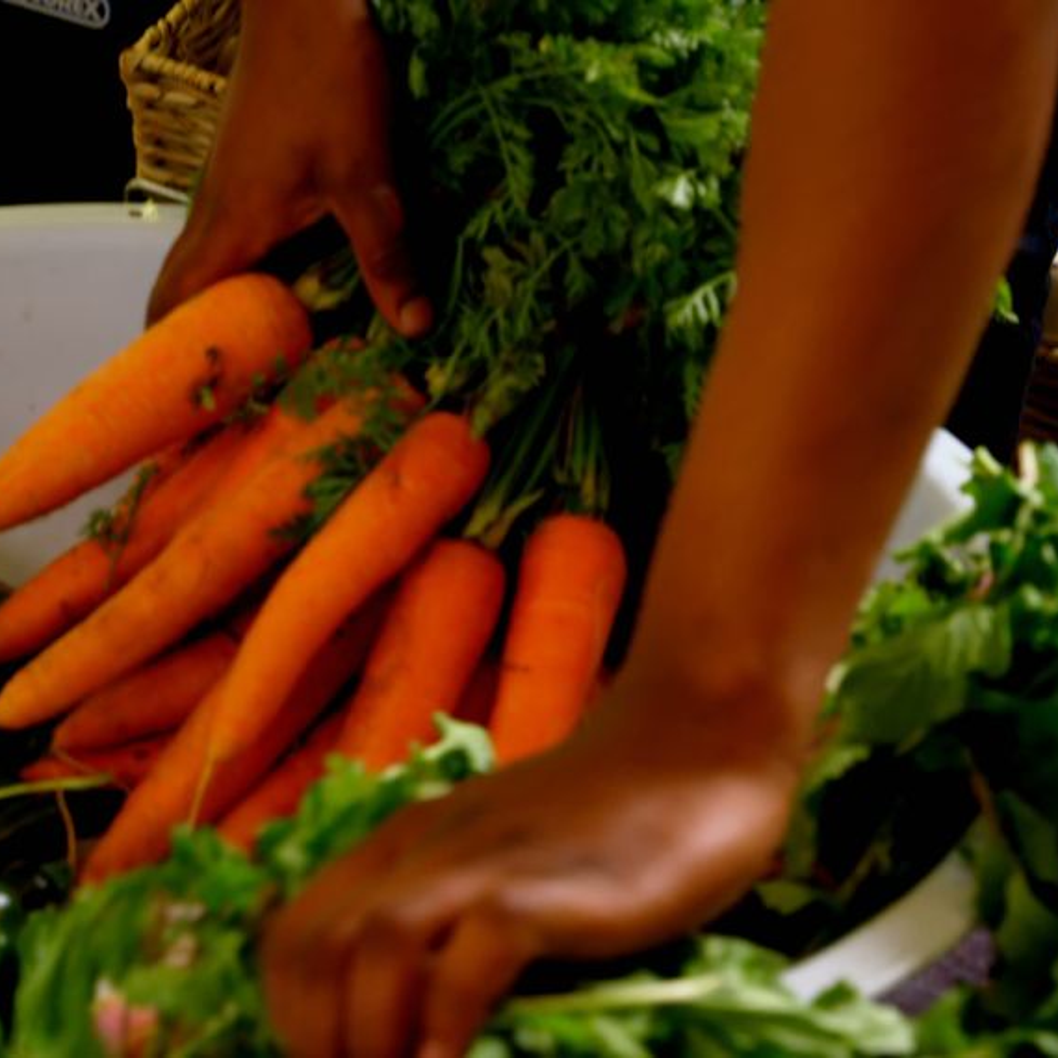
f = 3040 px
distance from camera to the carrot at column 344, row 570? 1.23m
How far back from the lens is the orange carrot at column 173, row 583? 1.26m
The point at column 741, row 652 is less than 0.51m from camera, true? No
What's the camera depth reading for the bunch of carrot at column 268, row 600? 1.24m
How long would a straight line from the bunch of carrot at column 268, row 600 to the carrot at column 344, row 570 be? 0.04m
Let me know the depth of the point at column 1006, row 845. 0.97m
